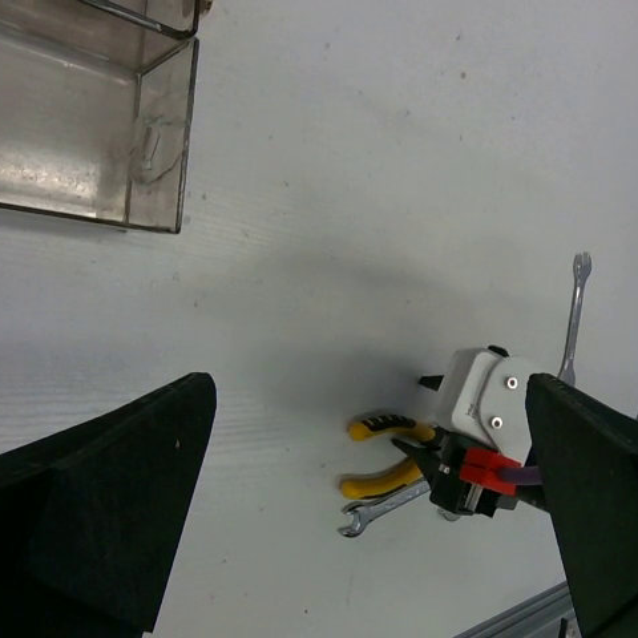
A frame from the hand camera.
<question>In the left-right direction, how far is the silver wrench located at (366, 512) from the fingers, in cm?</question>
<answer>1.2 centimeters left.</answer>
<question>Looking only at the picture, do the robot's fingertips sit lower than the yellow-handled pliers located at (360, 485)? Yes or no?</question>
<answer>No.</answer>
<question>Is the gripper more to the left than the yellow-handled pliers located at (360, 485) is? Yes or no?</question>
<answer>No.</answer>
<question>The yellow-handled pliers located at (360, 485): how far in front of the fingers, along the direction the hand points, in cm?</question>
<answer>6.9 centimeters.</answer>
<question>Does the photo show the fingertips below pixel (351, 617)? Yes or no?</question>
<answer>No.</answer>
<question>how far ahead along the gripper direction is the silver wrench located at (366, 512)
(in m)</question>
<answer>0.058 meters.</answer>
